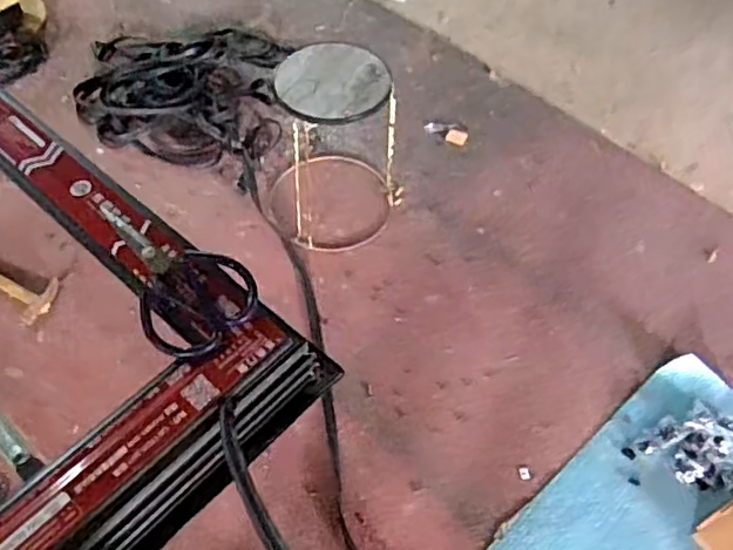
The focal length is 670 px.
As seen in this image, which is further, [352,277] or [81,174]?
[352,277]

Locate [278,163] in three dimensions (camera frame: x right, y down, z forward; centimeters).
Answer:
(-28.6, -36.1, 215.9)

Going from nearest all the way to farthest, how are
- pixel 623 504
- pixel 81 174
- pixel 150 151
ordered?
pixel 81 174 < pixel 623 504 < pixel 150 151

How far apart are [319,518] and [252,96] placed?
1.436 meters

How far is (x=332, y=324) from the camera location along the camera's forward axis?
1803 millimetres

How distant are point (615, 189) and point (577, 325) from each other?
0.603m

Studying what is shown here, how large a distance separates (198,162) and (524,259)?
1060 millimetres

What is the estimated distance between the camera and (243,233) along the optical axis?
2.042 m

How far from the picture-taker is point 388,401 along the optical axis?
1.656 m

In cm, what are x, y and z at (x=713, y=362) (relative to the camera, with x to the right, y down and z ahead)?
(93.7, 23.8, 186.0)

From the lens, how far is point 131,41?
2.454m

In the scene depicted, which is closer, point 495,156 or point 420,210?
point 420,210

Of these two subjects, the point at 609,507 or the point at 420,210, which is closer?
the point at 609,507

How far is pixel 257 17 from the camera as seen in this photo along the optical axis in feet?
8.593

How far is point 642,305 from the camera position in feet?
6.466

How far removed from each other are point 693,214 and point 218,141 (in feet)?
4.847

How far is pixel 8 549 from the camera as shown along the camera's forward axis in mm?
491

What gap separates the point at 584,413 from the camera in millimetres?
1684

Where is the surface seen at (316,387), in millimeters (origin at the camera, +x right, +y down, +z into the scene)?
(-51, 113, 667)

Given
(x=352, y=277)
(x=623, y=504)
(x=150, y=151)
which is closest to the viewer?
(x=623, y=504)

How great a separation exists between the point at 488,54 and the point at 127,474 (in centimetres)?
254.4

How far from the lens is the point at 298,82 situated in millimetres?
1662

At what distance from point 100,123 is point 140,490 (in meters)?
1.861
